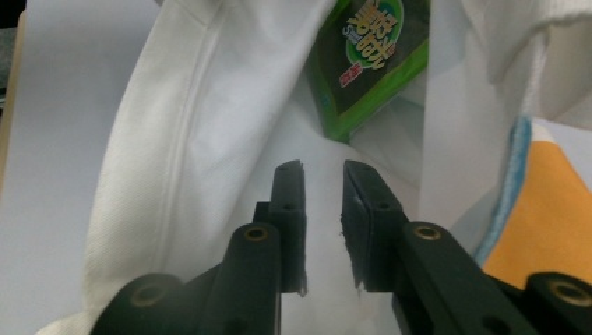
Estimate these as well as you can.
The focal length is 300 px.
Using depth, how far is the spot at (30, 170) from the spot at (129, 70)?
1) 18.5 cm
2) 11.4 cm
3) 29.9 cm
2) 11.4 cm
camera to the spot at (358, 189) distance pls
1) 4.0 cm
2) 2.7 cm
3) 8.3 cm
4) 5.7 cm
3) 8.3 cm
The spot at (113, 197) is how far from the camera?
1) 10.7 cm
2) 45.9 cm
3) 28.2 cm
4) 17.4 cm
1) 10.7 cm
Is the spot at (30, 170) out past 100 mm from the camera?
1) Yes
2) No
1) Yes
